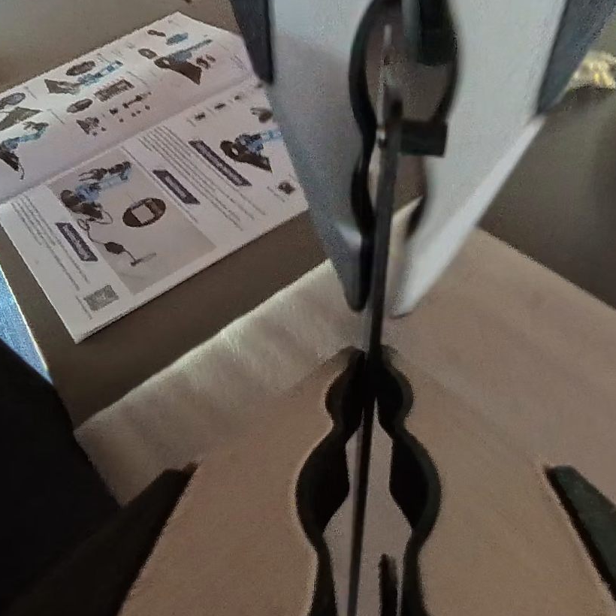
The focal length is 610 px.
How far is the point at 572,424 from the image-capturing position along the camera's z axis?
0.953 feet

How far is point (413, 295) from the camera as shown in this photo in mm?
174

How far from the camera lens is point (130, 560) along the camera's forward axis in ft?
0.254

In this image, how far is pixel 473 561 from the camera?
0.236 ft

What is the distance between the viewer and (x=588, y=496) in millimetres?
82

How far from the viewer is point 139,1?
185.4 cm

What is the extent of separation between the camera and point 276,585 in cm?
7.2

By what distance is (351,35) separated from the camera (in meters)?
0.144
